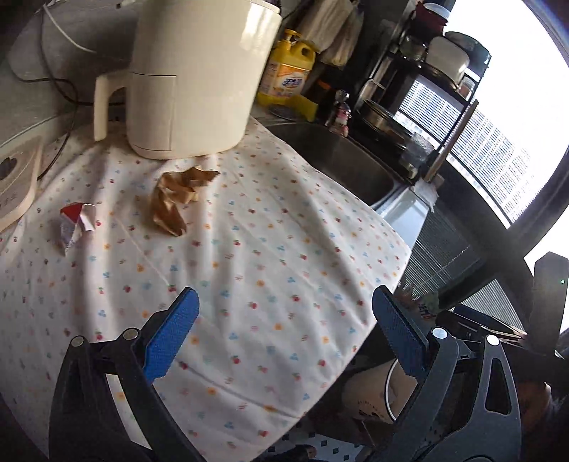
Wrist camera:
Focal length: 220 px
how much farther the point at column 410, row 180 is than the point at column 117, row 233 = 37.1 cm
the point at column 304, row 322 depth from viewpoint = 20.5 cm
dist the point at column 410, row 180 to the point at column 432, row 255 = 46.5 cm
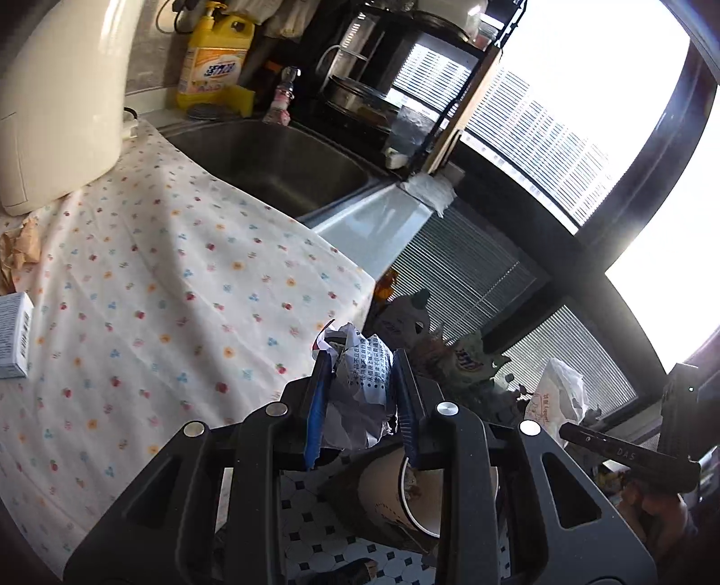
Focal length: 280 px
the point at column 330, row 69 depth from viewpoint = 53.2 cm
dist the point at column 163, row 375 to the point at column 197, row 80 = 55.4 cm
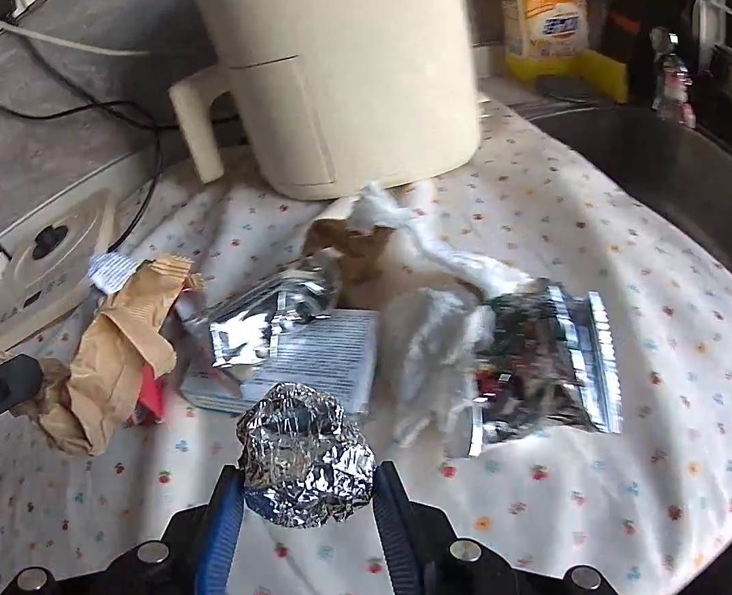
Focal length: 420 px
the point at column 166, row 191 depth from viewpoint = 42.7 cm
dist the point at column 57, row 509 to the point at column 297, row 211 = 30.1 cm
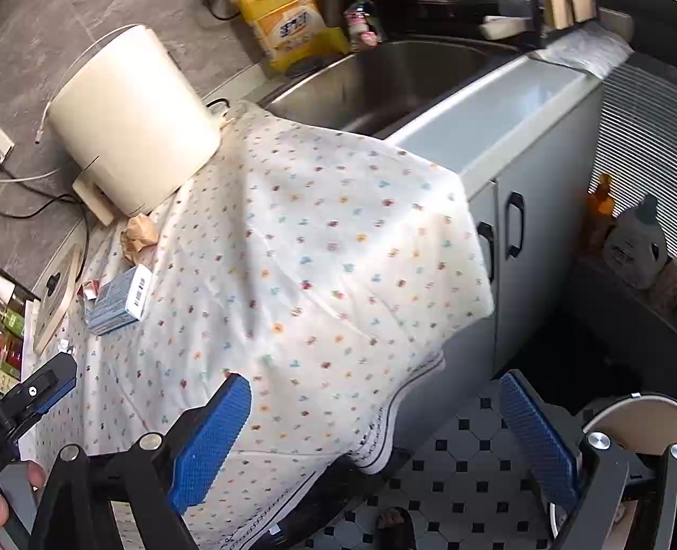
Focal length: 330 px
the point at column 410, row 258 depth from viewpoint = 25.4 cm
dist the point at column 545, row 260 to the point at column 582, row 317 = 48.3 cm
